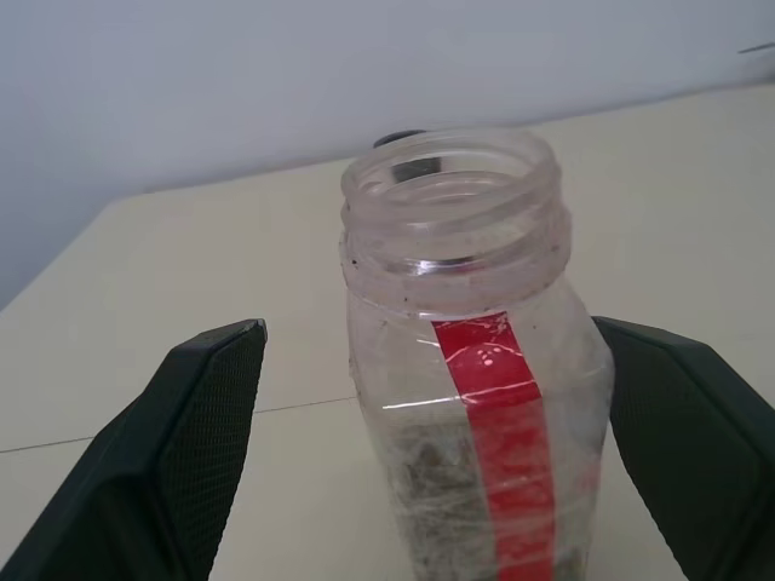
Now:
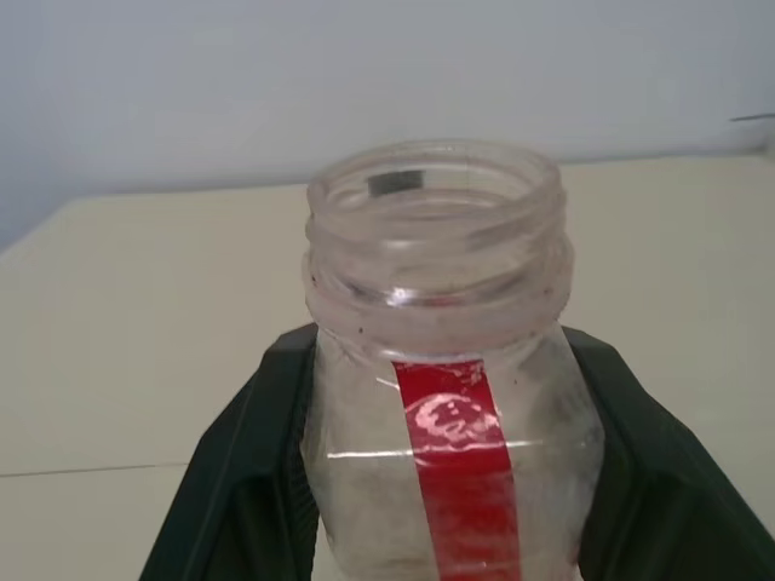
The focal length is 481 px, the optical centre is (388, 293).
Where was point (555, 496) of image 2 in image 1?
moved
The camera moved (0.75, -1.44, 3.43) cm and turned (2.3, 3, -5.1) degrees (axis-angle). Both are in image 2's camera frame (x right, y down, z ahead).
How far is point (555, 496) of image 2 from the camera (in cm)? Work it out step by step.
Same point in image 1: it moved, so can't triangulate
Depth by eye ≈ 6.4 cm
